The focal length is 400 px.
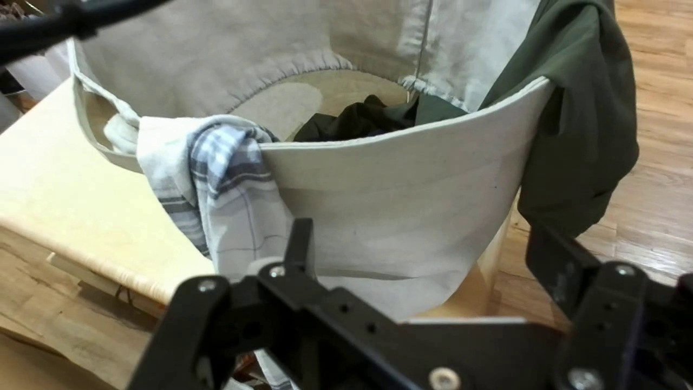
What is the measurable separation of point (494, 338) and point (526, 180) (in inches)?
12.21

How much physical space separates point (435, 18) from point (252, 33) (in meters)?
0.24

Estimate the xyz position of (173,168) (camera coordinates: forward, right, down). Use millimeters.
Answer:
(260, -114, -18)

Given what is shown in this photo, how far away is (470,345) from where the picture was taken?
0.294 feet

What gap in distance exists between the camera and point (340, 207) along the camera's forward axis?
31.8 centimetres

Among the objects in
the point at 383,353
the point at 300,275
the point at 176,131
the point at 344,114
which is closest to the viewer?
the point at 383,353

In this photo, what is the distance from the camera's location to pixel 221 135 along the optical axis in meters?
0.25

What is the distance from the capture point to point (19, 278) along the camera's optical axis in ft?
4.04

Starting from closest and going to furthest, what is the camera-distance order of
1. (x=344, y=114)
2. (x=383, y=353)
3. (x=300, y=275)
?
(x=383, y=353)
(x=300, y=275)
(x=344, y=114)

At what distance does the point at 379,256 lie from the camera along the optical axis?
0.38 meters

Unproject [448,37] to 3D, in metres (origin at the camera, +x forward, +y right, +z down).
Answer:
(0.508, 0.127, -0.202)

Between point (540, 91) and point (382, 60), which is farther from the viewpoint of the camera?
point (382, 60)

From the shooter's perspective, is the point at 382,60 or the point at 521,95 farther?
the point at 382,60

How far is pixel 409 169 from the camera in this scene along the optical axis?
300 mm

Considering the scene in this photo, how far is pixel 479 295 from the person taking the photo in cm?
53.7

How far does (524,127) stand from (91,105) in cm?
33.9

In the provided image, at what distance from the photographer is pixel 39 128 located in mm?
802

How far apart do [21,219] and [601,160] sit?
0.85 meters

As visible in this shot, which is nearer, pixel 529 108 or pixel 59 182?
pixel 529 108

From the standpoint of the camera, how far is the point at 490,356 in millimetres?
86

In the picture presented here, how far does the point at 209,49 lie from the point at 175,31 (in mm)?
51

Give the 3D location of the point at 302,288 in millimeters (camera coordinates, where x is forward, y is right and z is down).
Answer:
(107, -12, 25)

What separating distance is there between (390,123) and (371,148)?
32.8cm
